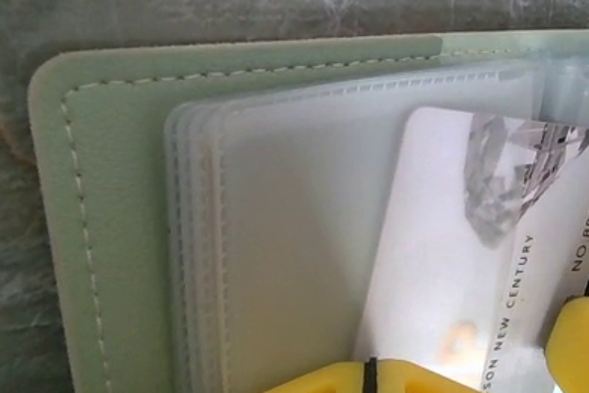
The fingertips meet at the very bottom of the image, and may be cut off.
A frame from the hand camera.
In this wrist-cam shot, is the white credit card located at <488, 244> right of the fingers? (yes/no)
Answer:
Yes
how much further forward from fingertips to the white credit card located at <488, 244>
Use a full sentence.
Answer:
In the gripper's forward direction, the gap from the tips to the white credit card located at <488, 244> measures 1.6 centimetres.
